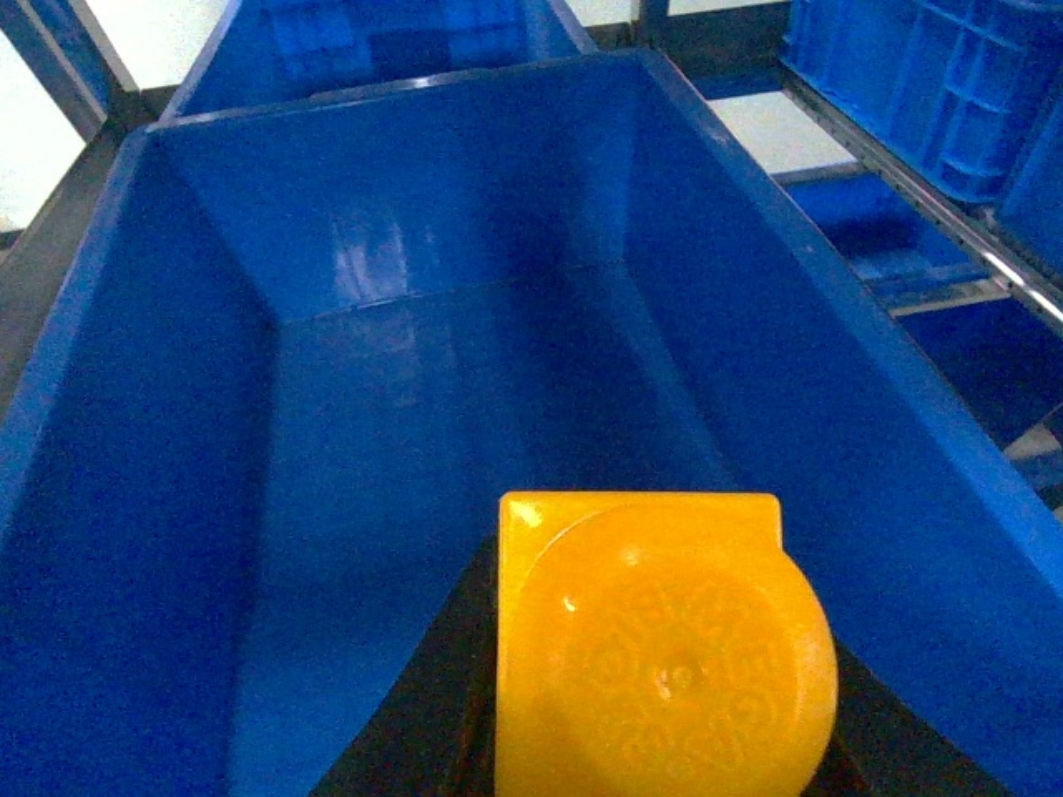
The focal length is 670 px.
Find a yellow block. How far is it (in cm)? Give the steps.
Position in the image: (670, 664)
Edges: (500, 645), (831, 645)
Span in pixels = 831 - 500 = 331 px
Physical span ≈ 3.2 cm
Distance from the camera = focal length * physical span / span in pixels = 670 * 3.2 / 331 = 6.5 cm
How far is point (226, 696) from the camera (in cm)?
35.1
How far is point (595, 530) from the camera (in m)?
0.069
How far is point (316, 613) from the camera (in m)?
0.387
